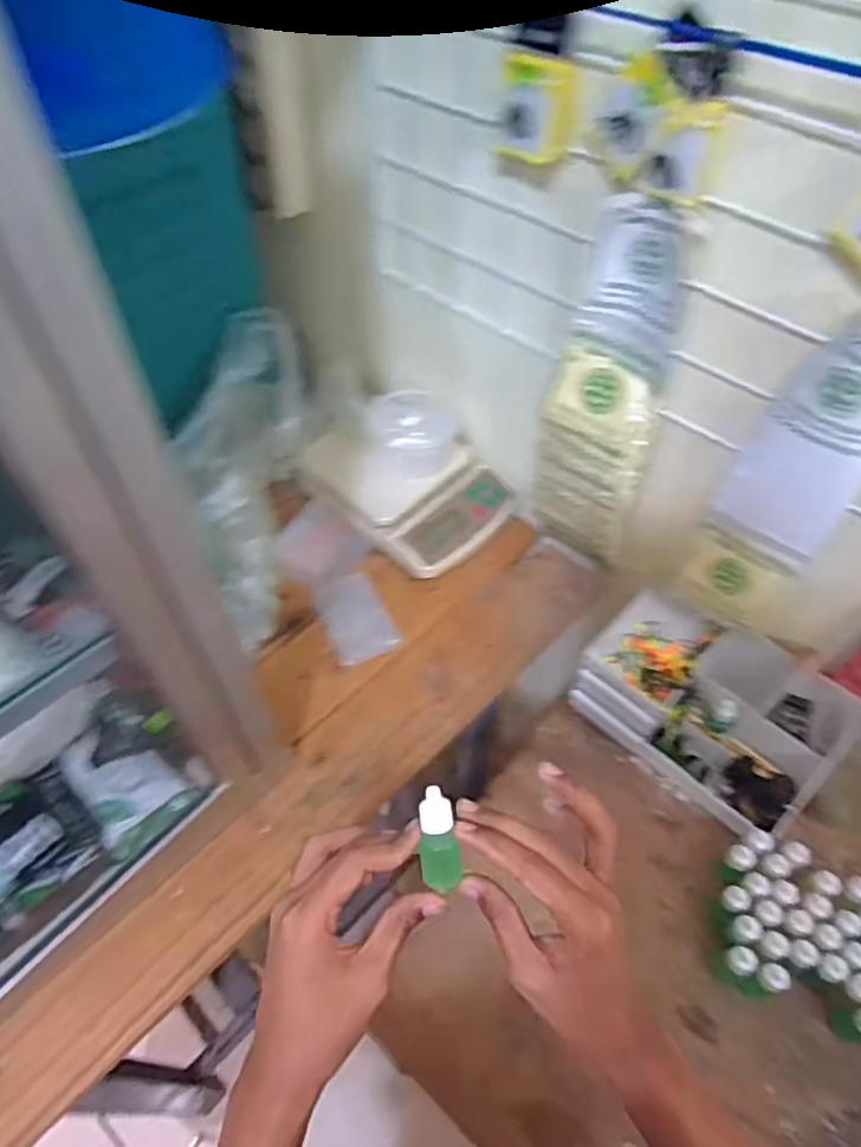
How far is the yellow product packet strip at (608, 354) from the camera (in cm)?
62.3
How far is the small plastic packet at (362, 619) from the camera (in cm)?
71.8
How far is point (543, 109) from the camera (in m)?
0.494
